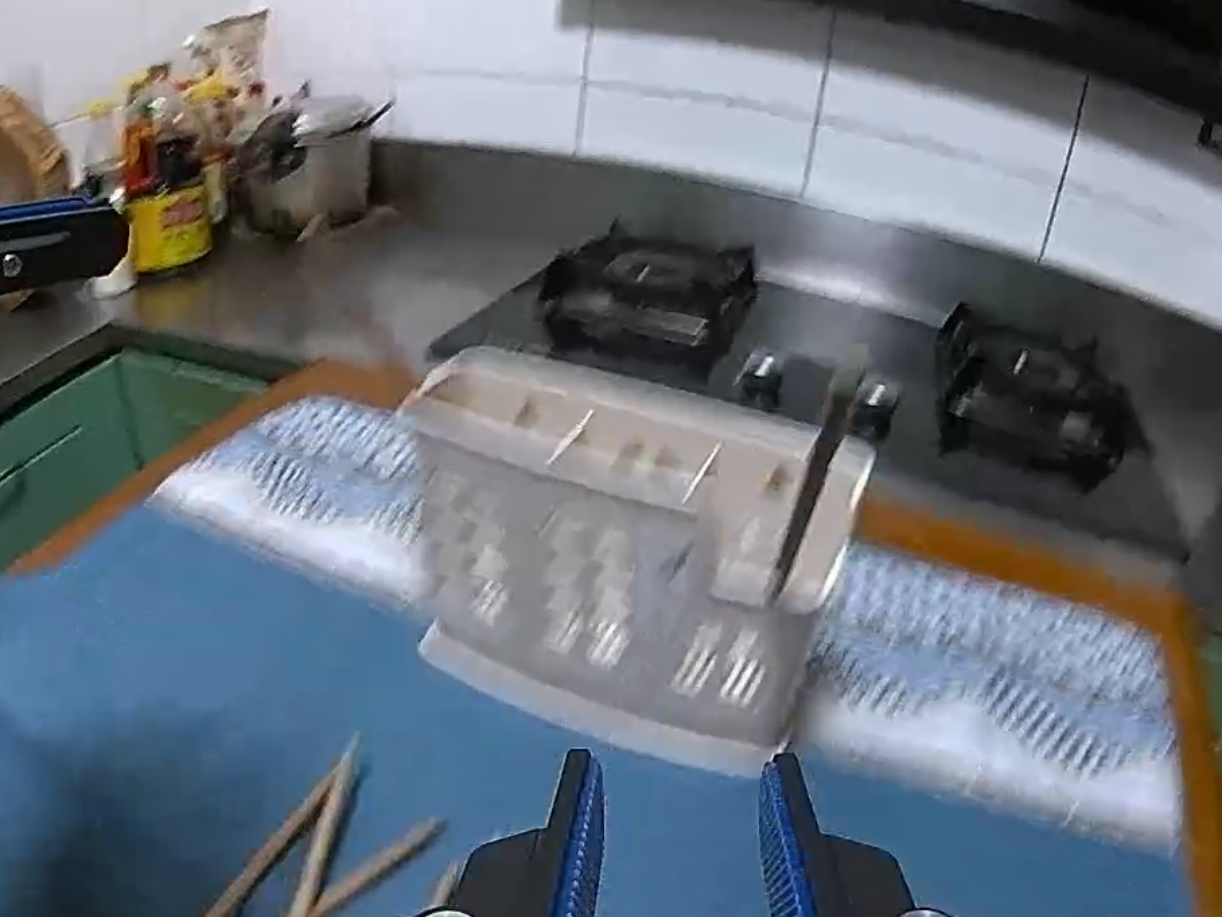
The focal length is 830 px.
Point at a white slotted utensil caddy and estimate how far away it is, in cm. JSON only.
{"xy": [635, 544], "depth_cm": 32.8}
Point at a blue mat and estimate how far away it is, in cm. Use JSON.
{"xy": [137, 679], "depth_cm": 37.3}
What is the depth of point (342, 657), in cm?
41.2
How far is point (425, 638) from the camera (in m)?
0.43
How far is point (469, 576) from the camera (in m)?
0.38
